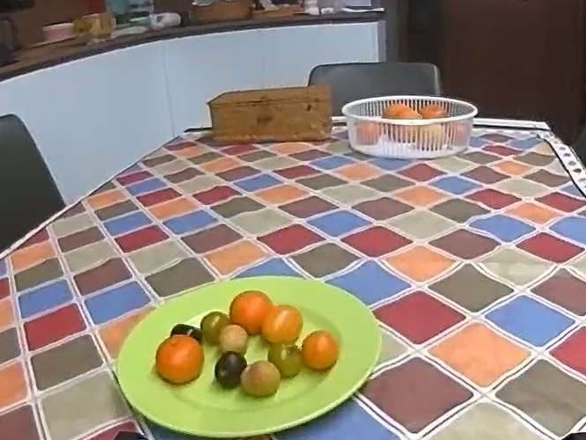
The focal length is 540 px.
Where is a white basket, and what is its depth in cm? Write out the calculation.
Position in the image: (410, 127)
Opposite edges: (345, 127), (474, 125)
Size in pixels = √((474 - 345)² + (127 - 125)²) = 129 px
Physical size ≈ 23.9 cm
Depth = focal length · physical size / size in pixels = 540 · 23.9 / 129 = 100.0 cm
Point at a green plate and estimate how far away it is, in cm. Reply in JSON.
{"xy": [338, 389], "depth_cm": 38.7}
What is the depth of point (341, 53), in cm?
199.2
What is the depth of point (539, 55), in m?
2.291
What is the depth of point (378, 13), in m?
2.018
